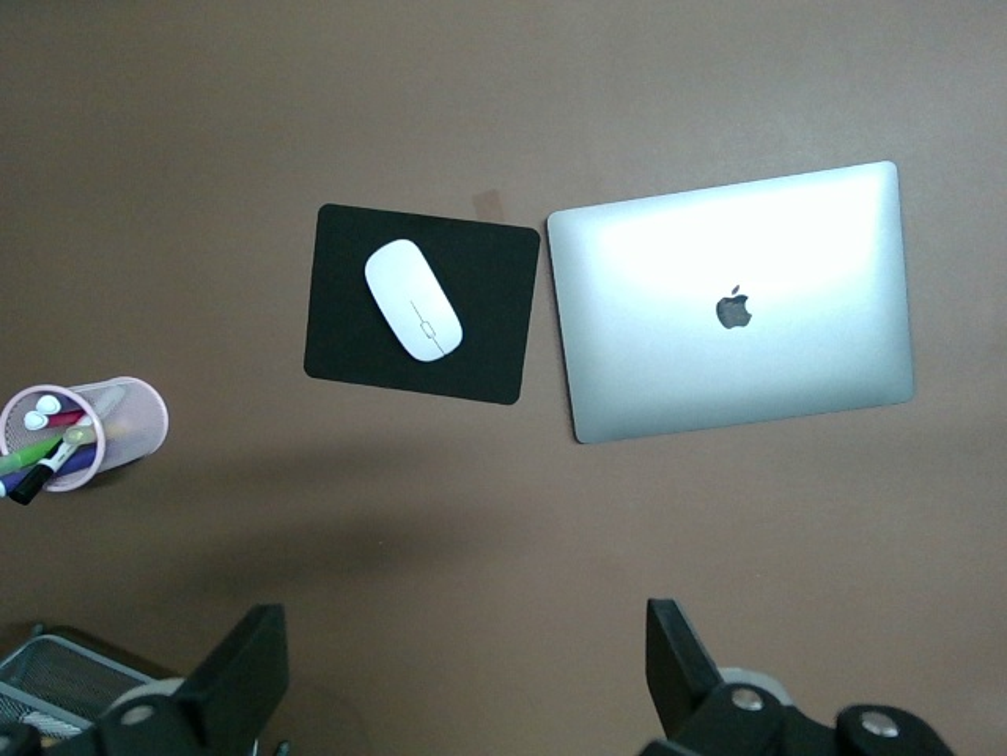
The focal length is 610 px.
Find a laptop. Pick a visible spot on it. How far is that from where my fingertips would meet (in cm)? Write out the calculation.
Where the fingertips would meet: pixel (470, 615), depth ≈ 16.4 cm
Laptop: pixel (743, 303), depth ≈ 53.7 cm
Forward = object depth - fingertip depth = 53.7 - 16.4 = 37.3 cm
Right of the fingertips ≈ 21.8 cm
Down from the fingertips ≈ -13.4 cm
Total distance = √(forward² + right² + down²) = √(37.3² + 21.8² + (-13.4)²) = 45.2 cm
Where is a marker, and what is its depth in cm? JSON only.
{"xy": [36, 421], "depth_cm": 46.9}
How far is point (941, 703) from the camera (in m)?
0.57
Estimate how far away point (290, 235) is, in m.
0.56
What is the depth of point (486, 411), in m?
0.57
